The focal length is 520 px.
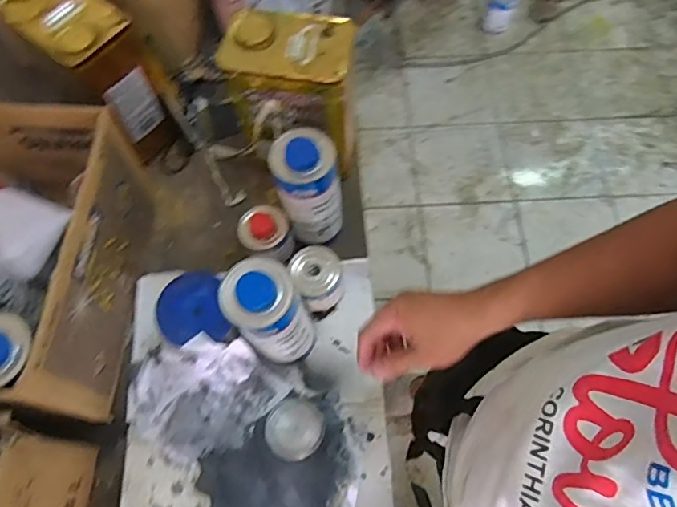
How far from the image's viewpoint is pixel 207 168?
35.16 inches

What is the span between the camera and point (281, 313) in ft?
1.891

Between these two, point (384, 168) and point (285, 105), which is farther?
point (384, 168)

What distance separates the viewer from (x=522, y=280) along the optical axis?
0.465 m

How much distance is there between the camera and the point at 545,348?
539mm

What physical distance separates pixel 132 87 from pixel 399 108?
1.140 metres

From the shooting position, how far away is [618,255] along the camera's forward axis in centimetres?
43.0

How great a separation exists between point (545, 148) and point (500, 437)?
151.5 cm

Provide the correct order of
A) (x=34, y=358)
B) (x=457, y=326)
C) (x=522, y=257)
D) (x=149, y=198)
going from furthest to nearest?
1. (x=522, y=257)
2. (x=149, y=198)
3. (x=34, y=358)
4. (x=457, y=326)

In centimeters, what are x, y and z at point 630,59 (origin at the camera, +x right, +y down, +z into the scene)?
(105.4, -70.0, 187.5)

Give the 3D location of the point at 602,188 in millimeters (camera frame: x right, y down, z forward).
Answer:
(835, -207, 1643)

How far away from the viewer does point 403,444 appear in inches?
50.99

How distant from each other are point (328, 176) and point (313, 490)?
401 millimetres

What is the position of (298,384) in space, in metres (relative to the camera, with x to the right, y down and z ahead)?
(-0.055, 0.183, 0.725)

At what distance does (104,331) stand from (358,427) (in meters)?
0.360

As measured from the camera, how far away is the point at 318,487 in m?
0.662

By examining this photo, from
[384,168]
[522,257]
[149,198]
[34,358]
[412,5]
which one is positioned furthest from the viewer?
[412,5]

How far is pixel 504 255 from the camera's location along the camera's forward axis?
5.033 feet

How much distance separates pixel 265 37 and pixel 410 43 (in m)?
1.453

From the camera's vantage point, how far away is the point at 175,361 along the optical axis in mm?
662

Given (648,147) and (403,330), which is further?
(648,147)

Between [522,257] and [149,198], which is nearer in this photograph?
[149,198]

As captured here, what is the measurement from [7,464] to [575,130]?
1784 mm
